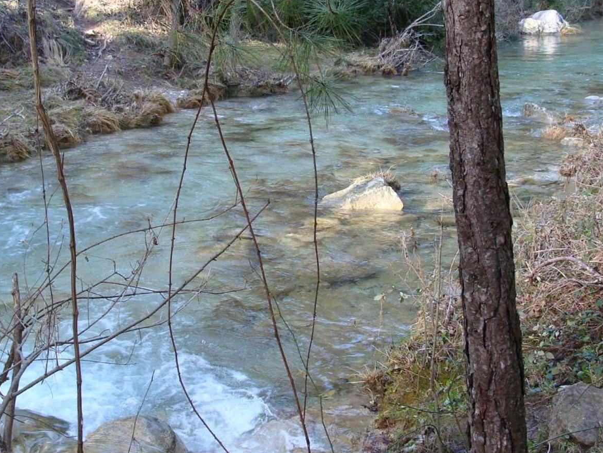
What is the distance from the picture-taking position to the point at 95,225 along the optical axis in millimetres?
7816

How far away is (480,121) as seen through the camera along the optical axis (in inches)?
80.5

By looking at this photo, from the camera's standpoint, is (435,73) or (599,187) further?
(435,73)

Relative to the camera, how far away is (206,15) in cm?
333

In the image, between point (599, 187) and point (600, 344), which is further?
point (599, 187)

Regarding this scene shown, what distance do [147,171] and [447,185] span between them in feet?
11.8

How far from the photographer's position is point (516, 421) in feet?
7.25

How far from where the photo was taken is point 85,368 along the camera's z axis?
17.4 feet

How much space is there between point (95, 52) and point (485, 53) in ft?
42.3

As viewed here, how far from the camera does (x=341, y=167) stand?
389 inches

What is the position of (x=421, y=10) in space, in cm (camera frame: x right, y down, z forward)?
(235, -421, 1546)

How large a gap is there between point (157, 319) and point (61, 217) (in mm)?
2435

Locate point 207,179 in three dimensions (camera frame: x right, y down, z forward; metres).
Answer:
(-1.13, -0.57, 9.59)

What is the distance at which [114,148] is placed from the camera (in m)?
10.8

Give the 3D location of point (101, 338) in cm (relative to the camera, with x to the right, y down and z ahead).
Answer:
(-125, 70, 502)

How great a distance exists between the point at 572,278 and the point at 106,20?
12403 millimetres

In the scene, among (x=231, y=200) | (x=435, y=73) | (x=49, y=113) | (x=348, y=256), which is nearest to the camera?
(x=348, y=256)

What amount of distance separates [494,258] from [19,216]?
6.95 metres

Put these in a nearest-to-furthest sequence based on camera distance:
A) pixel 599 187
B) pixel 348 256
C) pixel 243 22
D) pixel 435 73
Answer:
pixel 243 22, pixel 599 187, pixel 348 256, pixel 435 73

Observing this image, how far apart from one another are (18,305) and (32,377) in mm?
2748

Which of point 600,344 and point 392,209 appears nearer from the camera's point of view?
point 600,344

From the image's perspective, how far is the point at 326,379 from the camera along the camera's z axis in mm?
5026

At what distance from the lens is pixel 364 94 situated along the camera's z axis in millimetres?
14294
